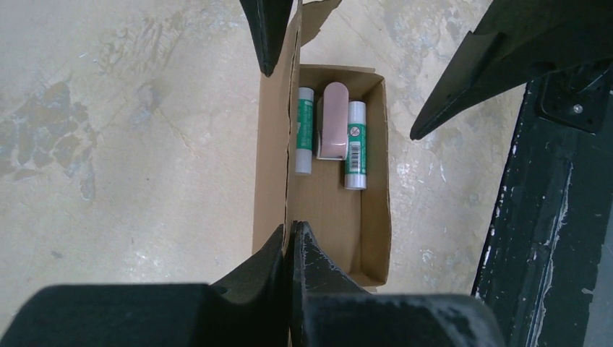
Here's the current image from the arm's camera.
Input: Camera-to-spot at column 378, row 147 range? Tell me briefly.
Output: 27.7 cm from the camera.
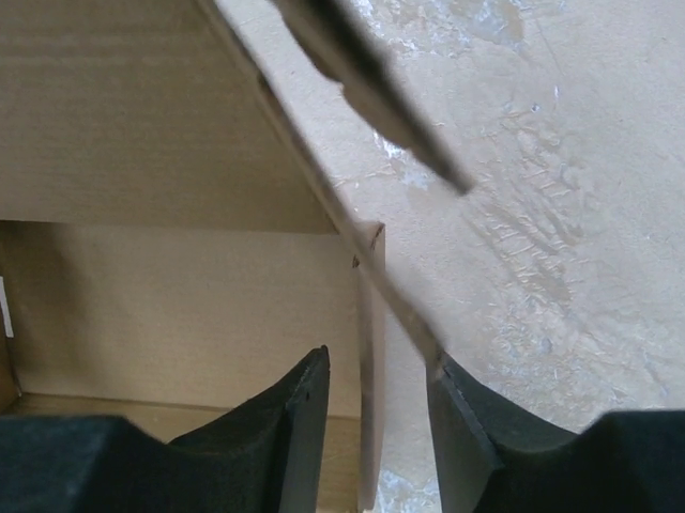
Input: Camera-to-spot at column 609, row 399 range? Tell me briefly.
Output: 20.3 cm from the camera.
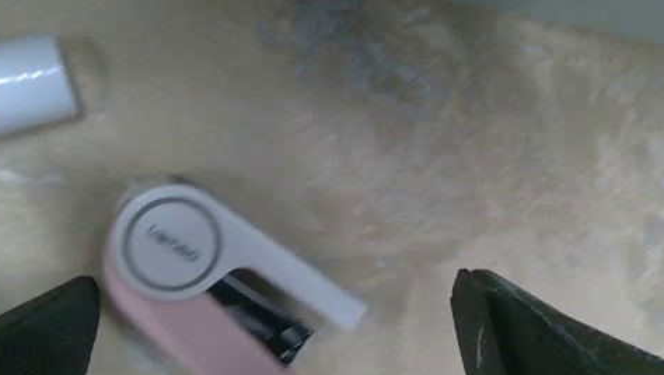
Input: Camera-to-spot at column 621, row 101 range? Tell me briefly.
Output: 20.5 cm from the camera.
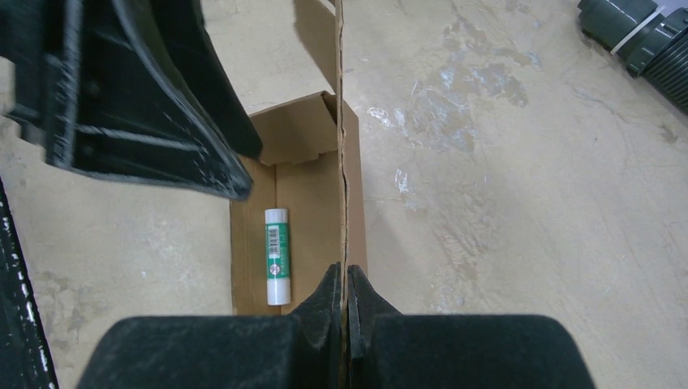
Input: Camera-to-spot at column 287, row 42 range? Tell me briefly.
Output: 39.7 cm from the camera.
